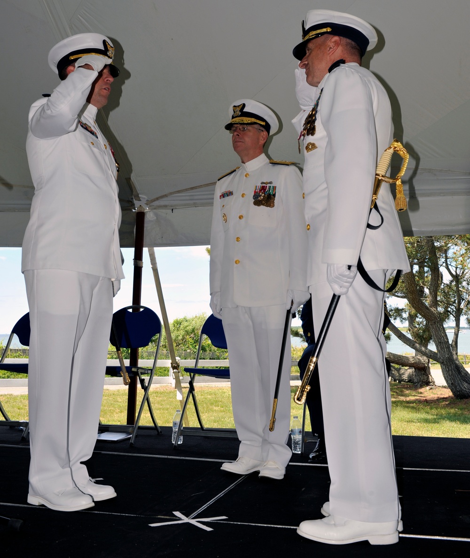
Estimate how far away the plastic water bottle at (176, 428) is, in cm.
393.2
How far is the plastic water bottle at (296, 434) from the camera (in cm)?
354.1
